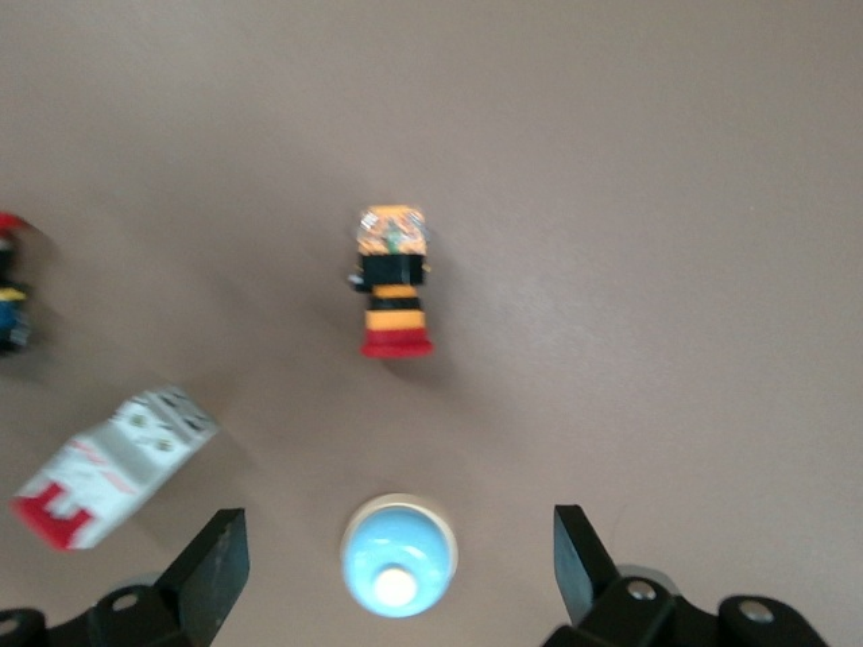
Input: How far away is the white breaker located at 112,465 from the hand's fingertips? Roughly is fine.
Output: approx. 0.15m
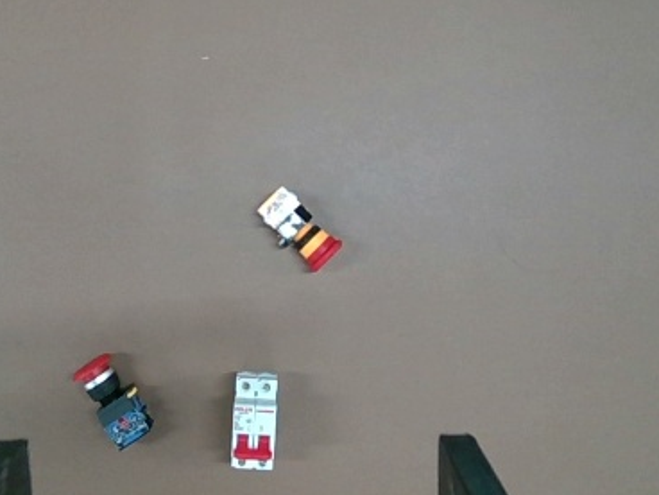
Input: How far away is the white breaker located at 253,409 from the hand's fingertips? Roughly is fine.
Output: approx. 0.42m
